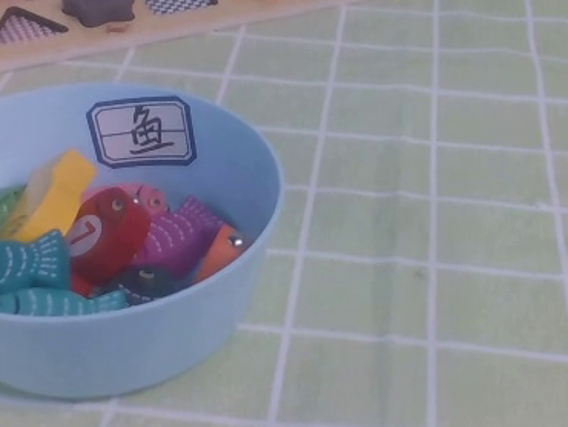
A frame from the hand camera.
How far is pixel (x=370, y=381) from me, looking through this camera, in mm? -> 291
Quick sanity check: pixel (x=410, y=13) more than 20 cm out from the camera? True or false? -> true
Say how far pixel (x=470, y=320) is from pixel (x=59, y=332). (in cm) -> 14
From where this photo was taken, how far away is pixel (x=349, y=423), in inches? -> 11
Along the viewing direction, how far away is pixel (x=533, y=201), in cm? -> 37
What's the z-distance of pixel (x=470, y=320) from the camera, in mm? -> 313
